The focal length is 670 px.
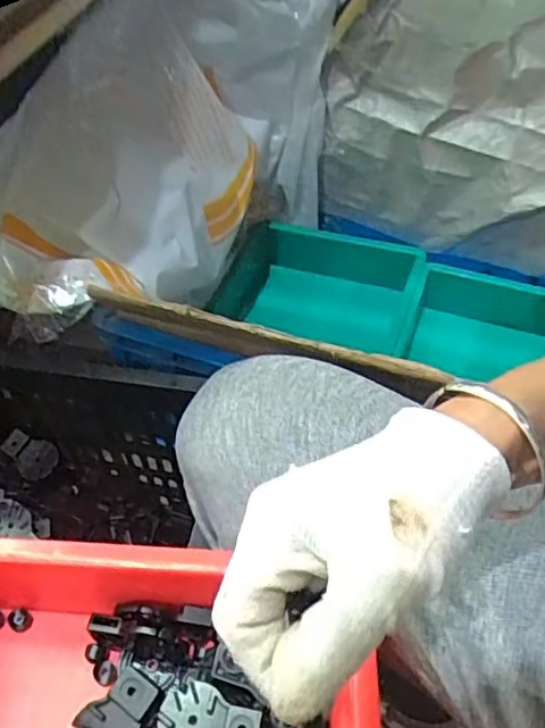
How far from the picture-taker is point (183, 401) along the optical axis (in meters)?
0.575

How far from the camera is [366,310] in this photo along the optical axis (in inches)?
40.21

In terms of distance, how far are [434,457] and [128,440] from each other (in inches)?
18.21

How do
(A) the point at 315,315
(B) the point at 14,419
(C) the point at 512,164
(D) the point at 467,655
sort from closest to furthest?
(D) the point at 467,655 < (B) the point at 14,419 < (C) the point at 512,164 < (A) the point at 315,315

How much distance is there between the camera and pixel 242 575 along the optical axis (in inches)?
8.98

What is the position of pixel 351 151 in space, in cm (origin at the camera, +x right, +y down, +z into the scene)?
(11.5, -31.2, 99.5)

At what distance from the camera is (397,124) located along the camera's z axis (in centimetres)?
94.5

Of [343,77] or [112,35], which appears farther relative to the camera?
[343,77]

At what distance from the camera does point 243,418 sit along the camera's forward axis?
1.264ft

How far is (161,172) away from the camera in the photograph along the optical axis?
0.801 meters

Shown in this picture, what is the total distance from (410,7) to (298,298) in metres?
0.423

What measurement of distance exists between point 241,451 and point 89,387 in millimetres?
251

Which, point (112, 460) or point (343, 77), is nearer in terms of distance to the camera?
point (112, 460)

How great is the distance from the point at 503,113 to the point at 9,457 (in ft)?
2.415

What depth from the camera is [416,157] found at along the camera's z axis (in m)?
0.955

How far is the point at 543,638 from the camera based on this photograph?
0.357 m

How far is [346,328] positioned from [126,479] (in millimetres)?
444

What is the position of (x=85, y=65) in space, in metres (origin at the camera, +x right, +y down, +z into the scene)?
(-0.203, -0.324, 0.721)

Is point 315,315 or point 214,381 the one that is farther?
point 315,315

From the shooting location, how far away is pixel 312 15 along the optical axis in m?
0.884

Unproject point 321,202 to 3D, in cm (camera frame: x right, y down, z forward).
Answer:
(7.8, -25.6, 107.1)

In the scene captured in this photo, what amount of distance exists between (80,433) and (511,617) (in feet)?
1.466

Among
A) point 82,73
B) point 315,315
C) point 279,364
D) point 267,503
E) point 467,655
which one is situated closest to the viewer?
point 267,503
